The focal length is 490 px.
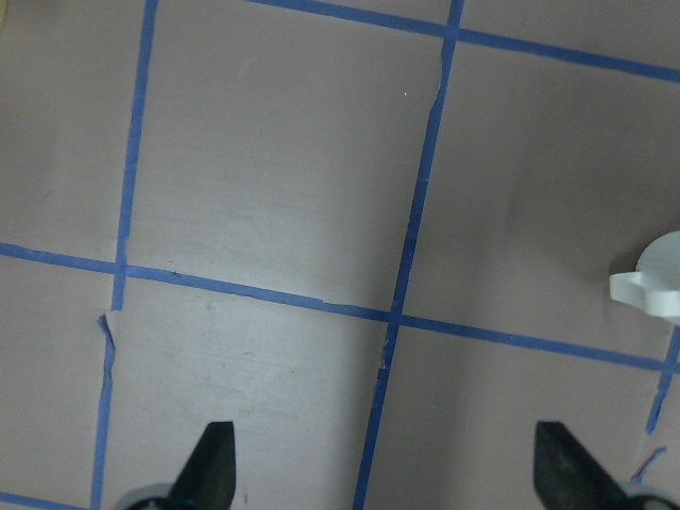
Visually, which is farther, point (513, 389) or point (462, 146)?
point (513, 389)

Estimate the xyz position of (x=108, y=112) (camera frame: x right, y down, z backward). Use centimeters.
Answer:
(-20.1, -12.1, -41.9)

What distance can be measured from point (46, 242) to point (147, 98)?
0.158 metres

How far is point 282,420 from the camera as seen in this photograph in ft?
1.488

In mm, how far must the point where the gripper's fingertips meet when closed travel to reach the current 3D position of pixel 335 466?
330

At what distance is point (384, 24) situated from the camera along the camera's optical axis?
40.3 centimetres

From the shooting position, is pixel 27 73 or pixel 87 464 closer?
pixel 27 73

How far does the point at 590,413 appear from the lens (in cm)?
44.4

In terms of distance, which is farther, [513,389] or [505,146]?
[513,389]

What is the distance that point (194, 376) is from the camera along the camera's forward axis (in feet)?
1.476

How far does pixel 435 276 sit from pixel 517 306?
78 millimetres

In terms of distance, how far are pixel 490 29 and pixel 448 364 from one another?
0.287 metres

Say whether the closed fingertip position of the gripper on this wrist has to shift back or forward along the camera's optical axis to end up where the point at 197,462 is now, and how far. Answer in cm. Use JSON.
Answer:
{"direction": "back", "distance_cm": 4.0}

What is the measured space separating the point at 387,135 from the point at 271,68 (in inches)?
4.39

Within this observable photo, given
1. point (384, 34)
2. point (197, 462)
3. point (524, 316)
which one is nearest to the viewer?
point (197, 462)

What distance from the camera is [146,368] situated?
0.450 metres

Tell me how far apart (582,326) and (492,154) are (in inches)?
6.76

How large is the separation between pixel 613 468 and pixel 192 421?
0.391 m

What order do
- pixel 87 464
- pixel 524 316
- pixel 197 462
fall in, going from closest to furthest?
pixel 197 462 → pixel 524 316 → pixel 87 464

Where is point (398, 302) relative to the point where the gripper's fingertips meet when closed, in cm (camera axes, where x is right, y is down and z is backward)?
(3.6, -1.6, -27.5)

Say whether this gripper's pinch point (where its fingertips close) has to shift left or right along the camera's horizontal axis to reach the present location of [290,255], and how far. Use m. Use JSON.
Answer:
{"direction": "left", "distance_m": 0.059}

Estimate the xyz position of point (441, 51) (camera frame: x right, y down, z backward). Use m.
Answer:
(0.080, -0.167, -0.404)

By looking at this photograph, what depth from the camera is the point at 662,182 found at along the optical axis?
1.357ft

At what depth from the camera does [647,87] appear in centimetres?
40.3

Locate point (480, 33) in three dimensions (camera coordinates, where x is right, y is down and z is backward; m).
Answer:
(0.111, -0.180, -0.401)

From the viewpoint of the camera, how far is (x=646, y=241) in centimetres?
42.1

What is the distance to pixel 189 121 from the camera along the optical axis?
0.418 m
